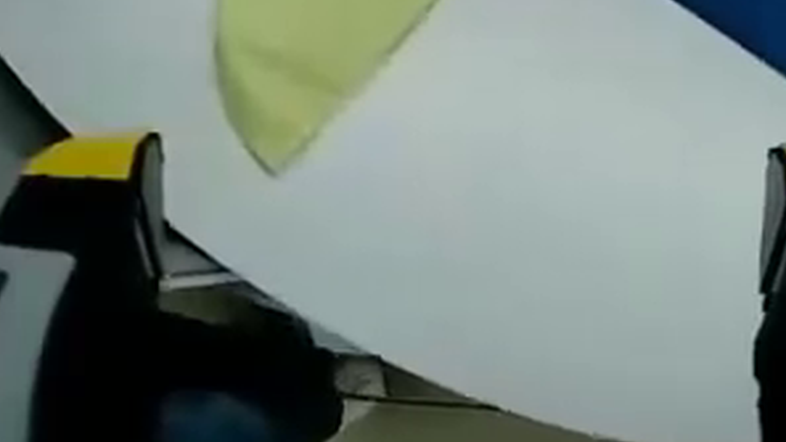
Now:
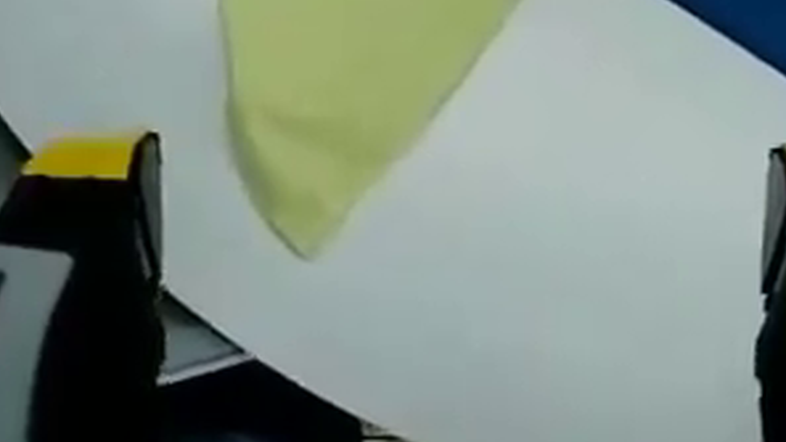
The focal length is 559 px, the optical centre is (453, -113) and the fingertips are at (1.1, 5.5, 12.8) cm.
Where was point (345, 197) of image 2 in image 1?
[316, 120]
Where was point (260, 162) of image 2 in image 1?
[241, 90]
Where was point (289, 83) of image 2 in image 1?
[269, 22]
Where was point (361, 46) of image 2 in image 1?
out of view
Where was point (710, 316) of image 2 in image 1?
[674, 265]
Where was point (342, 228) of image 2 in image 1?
[311, 147]
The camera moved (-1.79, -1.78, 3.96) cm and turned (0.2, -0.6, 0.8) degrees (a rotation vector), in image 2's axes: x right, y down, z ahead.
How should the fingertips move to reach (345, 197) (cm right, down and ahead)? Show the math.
Match in image 1: (316, 120)
Lens distortion: too large to triangulate
Depth by eye ≈ 22.3 cm
Right of the camera ≈ -4.9 cm
Down from the camera ≈ 14.1 cm
From the fingertips = (right, down, depth) − fingertips = (-4.9, 14.1, 22.3) − (1.1, 5.5, 12.8) = (-6.0, 8.6, 9.5) cm
If I closed now, would that point be between the fingertips? no
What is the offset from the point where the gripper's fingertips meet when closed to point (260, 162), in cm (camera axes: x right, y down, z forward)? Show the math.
Match in image 1: (241, 90)
Lens distortion: too large to triangulate
Depth by eye ≈ 23.2 cm
Right of the camera ≈ -9.2 cm
Down from the camera ≈ 13.1 cm
From the fingertips = (right, down, depth) − fingertips = (-9.2, 13.1, 23.2) − (1.1, 5.5, 12.8) = (-10.3, 7.6, 10.4) cm
If I closed now, would that point be between the fingertips? no
